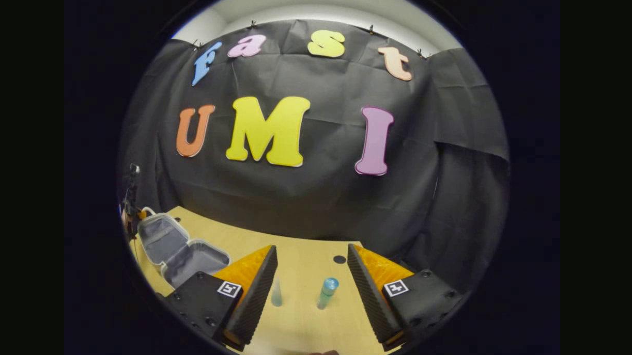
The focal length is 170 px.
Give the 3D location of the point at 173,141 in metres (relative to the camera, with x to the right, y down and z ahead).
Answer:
(-0.824, -0.270, 0.711)

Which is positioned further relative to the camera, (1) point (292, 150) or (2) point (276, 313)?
(1) point (292, 150)

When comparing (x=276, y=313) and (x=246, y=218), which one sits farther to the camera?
(x=246, y=218)

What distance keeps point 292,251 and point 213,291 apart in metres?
0.669

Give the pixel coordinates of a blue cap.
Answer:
(327, 292)

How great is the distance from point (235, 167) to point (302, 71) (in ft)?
1.978

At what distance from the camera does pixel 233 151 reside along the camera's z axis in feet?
2.334

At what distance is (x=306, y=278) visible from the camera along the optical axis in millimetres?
497

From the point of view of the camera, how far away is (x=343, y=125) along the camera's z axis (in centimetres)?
69.2

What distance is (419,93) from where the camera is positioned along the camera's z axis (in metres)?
0.679

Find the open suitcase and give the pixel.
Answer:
[180,250]

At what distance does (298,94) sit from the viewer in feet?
2.203

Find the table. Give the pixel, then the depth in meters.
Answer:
[302,253], 0.653 meters

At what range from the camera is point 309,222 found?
0.782 meters

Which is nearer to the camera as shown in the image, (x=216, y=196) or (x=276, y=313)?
(x=276, y=313)

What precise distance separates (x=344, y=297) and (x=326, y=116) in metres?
0.787

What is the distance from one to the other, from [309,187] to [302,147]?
0.649 ft

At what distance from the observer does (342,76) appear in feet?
2.142

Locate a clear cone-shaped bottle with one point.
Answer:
(277, 292)

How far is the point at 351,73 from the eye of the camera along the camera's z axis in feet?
2.131

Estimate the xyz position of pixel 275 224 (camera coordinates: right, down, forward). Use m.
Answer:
(-0.199, 0.260, 0.785)
